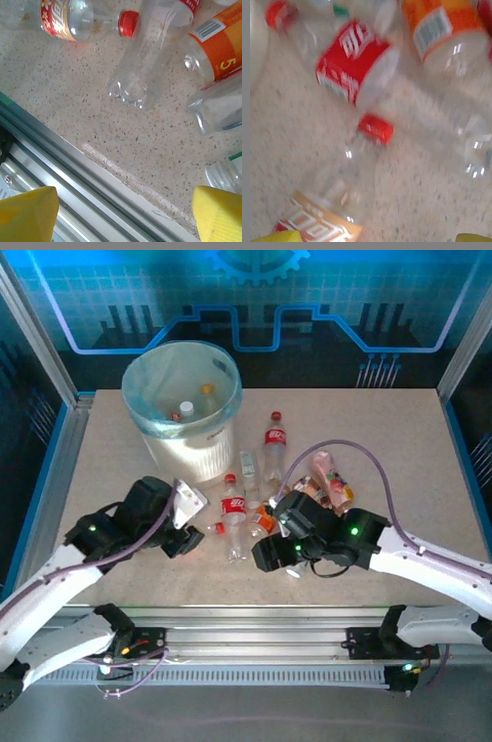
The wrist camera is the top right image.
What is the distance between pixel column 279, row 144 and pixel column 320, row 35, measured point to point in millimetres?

approximately 112 mm

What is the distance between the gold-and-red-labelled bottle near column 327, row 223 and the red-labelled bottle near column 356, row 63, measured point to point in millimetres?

approximately 125 mm

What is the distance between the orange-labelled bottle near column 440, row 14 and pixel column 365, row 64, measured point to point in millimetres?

approximately 72 mm

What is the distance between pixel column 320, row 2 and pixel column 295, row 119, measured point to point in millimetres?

approximately 116 mm

